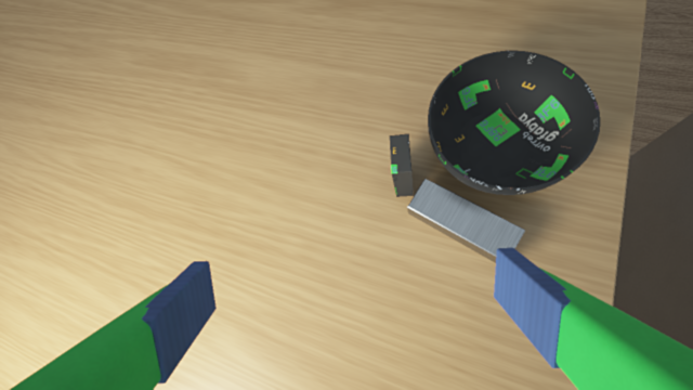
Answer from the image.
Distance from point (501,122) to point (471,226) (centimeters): 13.5
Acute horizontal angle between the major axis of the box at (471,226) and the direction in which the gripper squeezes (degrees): 36
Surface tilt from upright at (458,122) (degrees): 52
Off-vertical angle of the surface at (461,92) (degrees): 31
